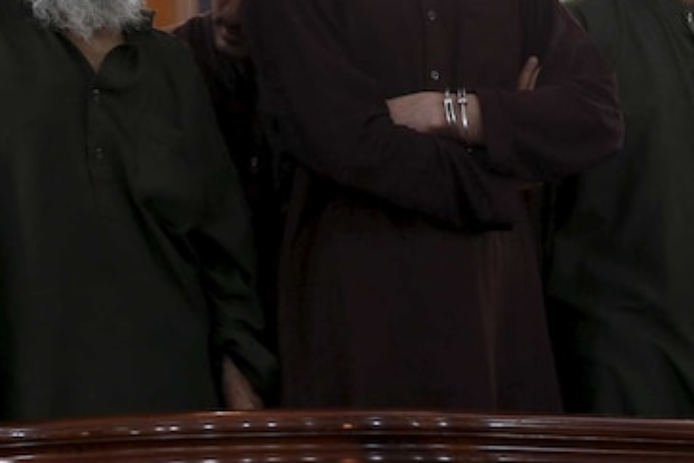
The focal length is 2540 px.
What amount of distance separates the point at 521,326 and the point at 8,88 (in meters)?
0.97

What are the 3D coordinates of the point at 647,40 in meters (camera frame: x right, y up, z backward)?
(0.57, 0.36, -4.83)

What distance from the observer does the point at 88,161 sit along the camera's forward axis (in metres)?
4.29

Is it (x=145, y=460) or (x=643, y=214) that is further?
(x=643, y=214)

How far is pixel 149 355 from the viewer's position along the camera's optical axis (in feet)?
13.8

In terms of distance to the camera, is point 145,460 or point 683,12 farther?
point 683,12

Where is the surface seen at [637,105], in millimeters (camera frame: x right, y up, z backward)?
(541, 234, -4743)

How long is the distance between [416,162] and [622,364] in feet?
2.19

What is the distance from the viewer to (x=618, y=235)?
467 cm

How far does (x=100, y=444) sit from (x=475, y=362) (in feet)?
2.30

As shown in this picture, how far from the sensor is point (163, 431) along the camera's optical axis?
12.7ft

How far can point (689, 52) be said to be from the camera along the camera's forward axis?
4.84 meters

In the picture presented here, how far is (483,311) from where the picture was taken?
4.27 metres

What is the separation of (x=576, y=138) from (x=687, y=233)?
1.41ft

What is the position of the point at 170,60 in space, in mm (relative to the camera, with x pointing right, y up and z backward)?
(-312, 304, -4485)

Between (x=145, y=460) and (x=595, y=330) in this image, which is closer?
(x=145, y=460)

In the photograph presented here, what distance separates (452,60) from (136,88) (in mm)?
554

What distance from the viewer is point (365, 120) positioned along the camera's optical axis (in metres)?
4.19

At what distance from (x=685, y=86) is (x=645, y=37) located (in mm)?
132

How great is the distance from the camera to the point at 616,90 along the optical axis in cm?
455

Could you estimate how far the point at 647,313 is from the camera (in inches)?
181
